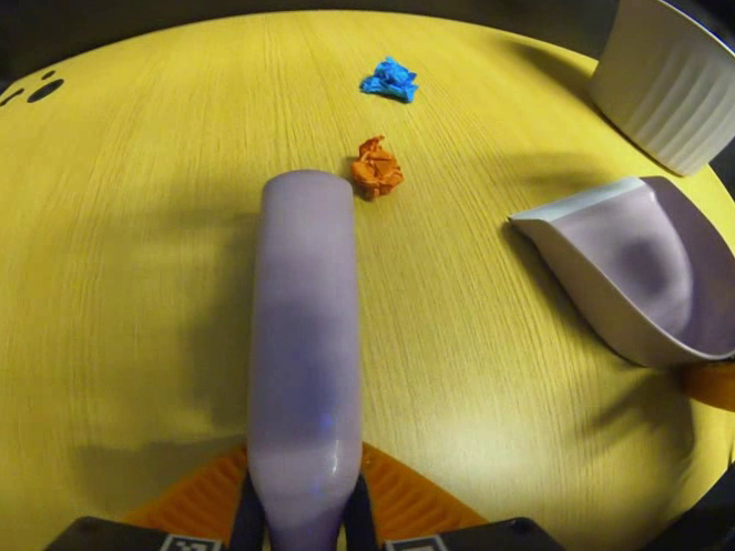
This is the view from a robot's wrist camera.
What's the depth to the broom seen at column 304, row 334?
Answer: about 11.3 cm
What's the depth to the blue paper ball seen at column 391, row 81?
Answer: about 25.6 cm
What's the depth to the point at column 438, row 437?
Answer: about 15.7 cm
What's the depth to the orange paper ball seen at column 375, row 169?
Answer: about 20.3 cm
